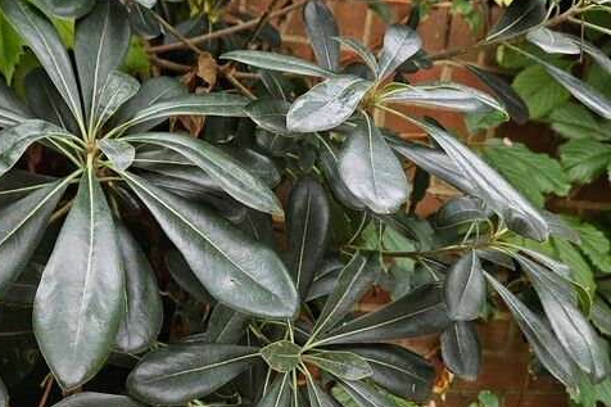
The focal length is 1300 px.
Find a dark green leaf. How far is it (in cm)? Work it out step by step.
Location: (80, 290)
Opposite edges: (69, 388), (95, 175)
Size in the image = sqrt((95 - 69)^2 + (388 - 175)^2) = 215 px
Real size ≈ 15.5 cm
Depth = focal length * real size / size in the image = 1300 * 15.5 / 215 = 93.7 cm
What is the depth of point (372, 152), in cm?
99.8
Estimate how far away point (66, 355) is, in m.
0.912
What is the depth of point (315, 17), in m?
1.208
